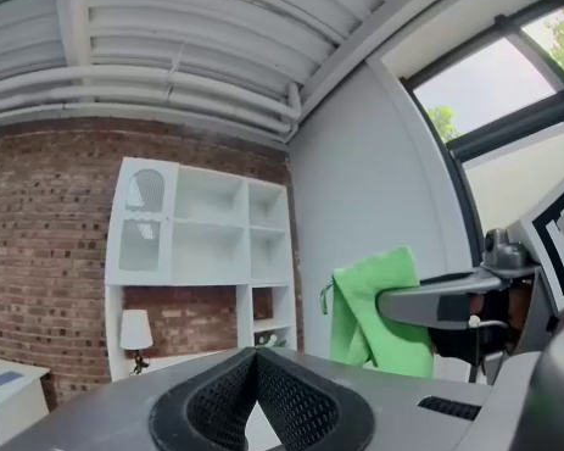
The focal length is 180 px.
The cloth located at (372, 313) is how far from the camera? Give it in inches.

6.3

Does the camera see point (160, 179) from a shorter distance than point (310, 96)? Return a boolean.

true

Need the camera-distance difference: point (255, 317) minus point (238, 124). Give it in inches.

-10.1

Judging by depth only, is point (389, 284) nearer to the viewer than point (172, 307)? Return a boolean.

true

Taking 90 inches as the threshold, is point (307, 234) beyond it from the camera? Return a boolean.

false

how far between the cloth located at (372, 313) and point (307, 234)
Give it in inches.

53.9

